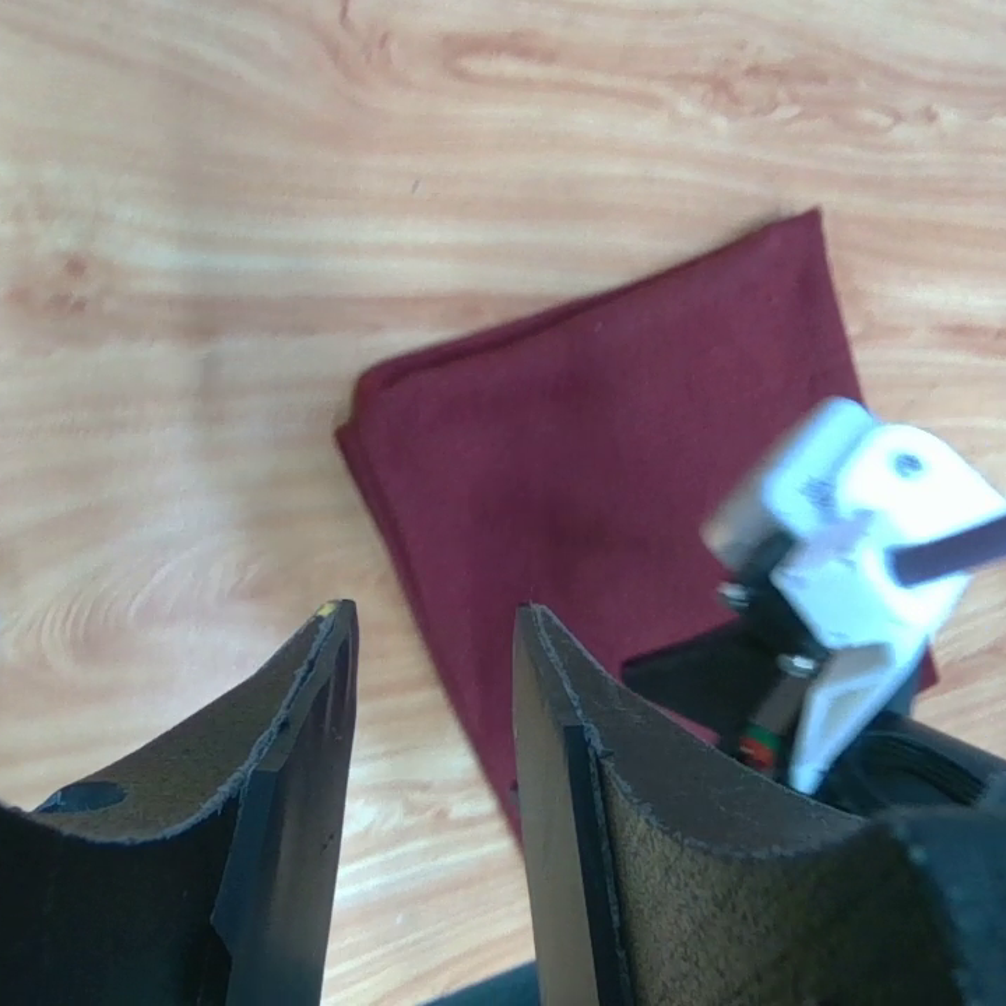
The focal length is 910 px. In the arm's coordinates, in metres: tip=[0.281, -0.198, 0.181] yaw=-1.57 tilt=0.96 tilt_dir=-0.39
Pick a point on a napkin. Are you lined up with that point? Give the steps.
Napkin: at (604, 463)
Going straight down, the gripper lands at: (190, 562)
Offset right in the image ≈ 0.170 m
Offset up in the image ≈ 0.037 m
Image right, in the arm's axes = (cos(yaw), sin(yaw)) = (cos(-1.57), sin(-1.57)) = (0.001, -1.000)
Image up, in the arm's axes = (-sin(yaw), cos(yaw)) = (1.000, 0.001)
Move = offset right * image right + offset up * image up = 0.170 * (0.001, -1.000) + 0.037 * (1.000, 0.001) = (0.037, -0.170) m
Goal = tip + move = (0.281, -0.198) + (0.037, -0.170) = (0.318, -0.368) m
Length of the move = sqrt(0.037^2 + (-0.170)^2) = 0.174 m
Lined up (within 0.02 m)? 0.174 >= 0.02, so no
